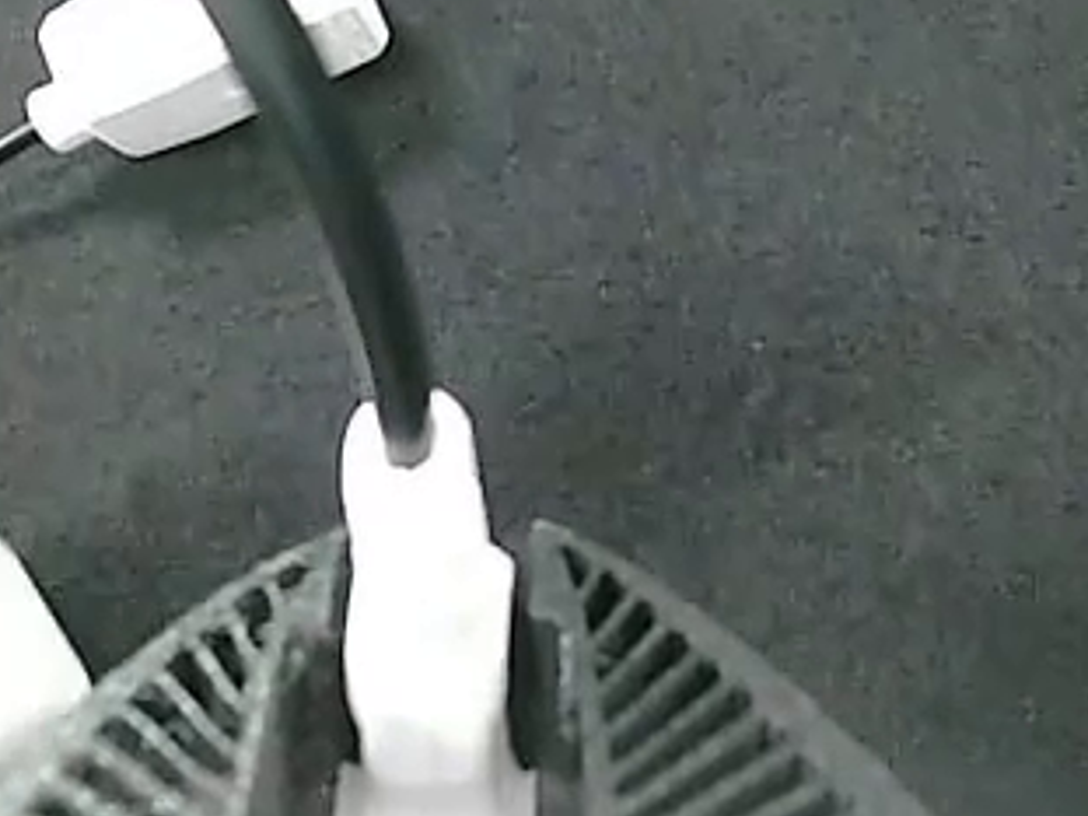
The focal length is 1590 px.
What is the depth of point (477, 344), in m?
0.239
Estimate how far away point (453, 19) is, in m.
0.263
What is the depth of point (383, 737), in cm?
12.4
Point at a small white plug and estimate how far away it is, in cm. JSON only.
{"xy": [439, 800], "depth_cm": 12.7}
